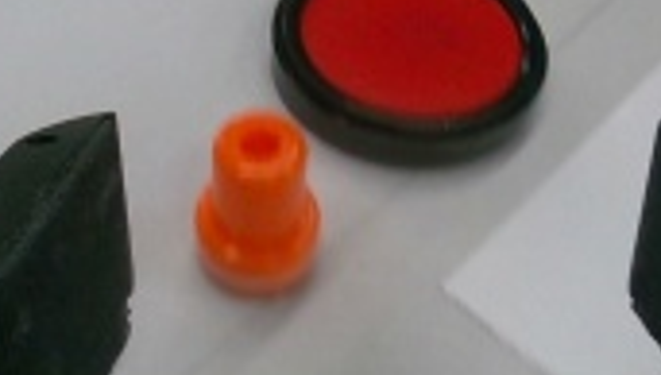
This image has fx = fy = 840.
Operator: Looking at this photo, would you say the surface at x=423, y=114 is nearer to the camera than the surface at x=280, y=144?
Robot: No.
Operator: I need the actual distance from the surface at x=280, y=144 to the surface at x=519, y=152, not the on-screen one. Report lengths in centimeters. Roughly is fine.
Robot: I'd say 8 centimeters.
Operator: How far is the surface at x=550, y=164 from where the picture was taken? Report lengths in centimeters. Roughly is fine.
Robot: It's 21 centimeters away.
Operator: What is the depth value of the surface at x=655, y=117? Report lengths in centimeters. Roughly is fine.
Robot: 22 centimeters from the camera.
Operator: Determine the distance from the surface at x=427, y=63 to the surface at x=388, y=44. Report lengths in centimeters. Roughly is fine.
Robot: Around 1 centimeter, point to point.
